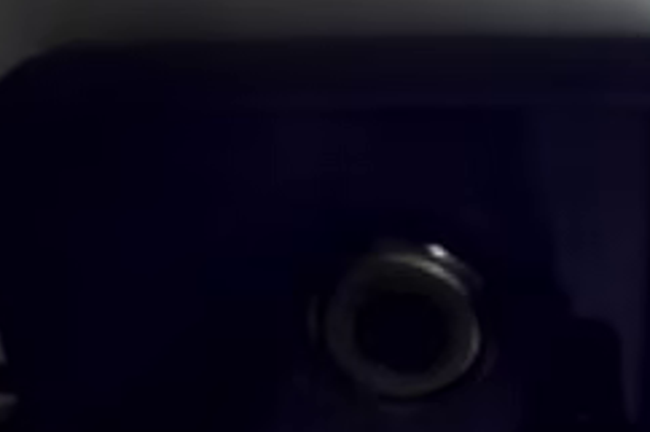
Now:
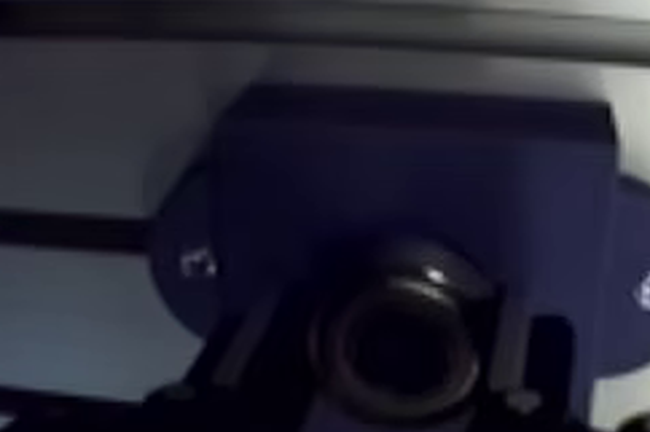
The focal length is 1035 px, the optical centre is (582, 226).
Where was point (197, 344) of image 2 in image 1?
out of view
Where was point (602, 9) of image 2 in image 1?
out of view
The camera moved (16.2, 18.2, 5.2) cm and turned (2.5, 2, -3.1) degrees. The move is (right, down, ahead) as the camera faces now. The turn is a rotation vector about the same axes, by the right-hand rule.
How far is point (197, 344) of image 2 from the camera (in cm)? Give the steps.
Same point in image 1: out of view, so can't triangulate
Depth ≈ 22.8 cm
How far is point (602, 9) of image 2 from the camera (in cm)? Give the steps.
Same point in image 1: out of view, so can't triangulate
Depth ≈ 19.9 cm
